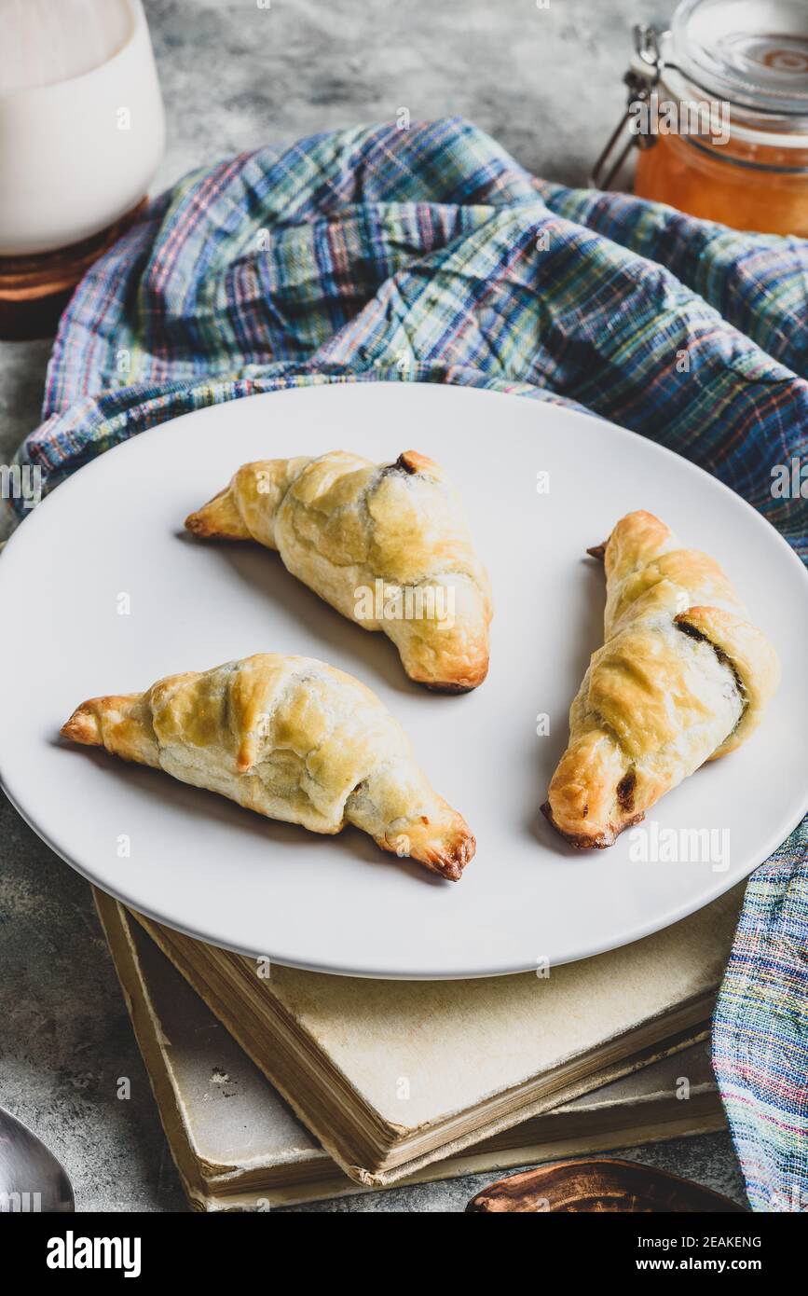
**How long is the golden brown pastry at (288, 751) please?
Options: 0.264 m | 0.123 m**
0.123 m

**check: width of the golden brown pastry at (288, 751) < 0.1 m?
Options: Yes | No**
Yes

